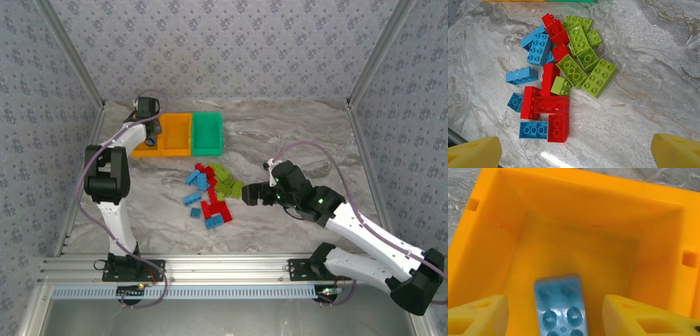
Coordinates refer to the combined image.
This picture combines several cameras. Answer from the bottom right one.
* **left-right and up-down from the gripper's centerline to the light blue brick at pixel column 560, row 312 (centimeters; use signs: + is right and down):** 0.4, 4.1
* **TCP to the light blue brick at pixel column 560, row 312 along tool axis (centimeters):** 3.3
